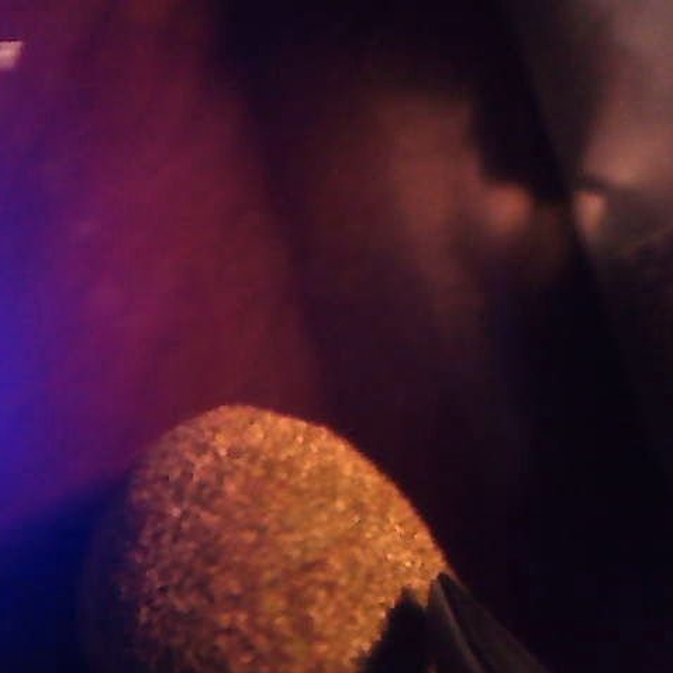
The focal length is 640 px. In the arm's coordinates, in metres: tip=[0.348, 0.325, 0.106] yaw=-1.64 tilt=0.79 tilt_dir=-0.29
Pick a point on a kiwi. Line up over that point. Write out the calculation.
Kiwi: at (265, 549)
Spot straight below the gripper: (181, 580)
Offset right in the image: about 0.013 m
Offset up in the image: about 0.005 m
Image right, in the arm's axes = (cos(yaw), sin(yaw)) = (cos(-1.64), sin(-1.64)) = (-0.069, -0.998)
Image up, in the arm's axes = (-sin(yaw), cos(yaw)) = (0.998, -0.069)
Move = offset right * image right + offset up * image up = 0.013 * (-0.069, -0.998) + 0.005 * (0.998, -0.069) = (0.004, -0.013) m
Goal = tip + move = (0.348, 0.325) + (0.004, -0.013) = (0.352, 0.312) m
Length of the move = sqrt(0.004^2 + (-0.013)^2) = 0.014 m
Lined up already (within 0.02 m)? 0.014 < 0.02, so yes
